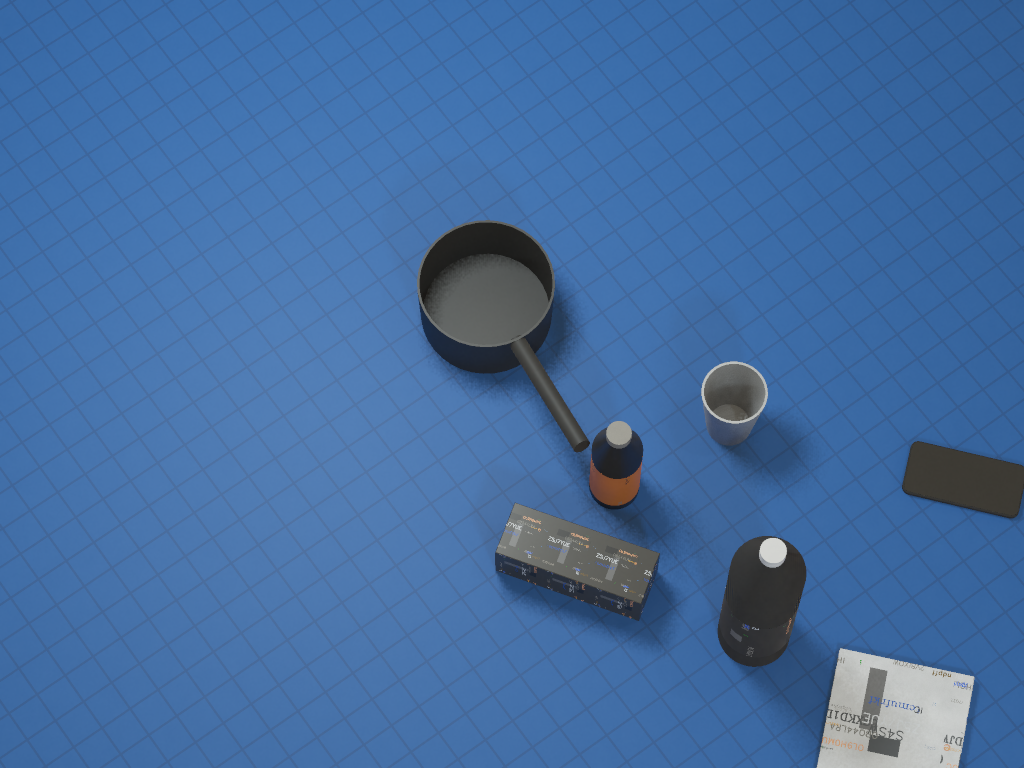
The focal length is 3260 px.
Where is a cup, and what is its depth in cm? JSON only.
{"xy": [733, 401], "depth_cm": 404.8}
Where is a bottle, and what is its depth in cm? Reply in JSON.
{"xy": [761, 600], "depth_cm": 371.3}
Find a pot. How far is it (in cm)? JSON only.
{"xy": [493, 307], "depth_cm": 410.3}
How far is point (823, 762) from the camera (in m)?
3.88
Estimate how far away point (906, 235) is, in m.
4.14
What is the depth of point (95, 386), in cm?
406.8
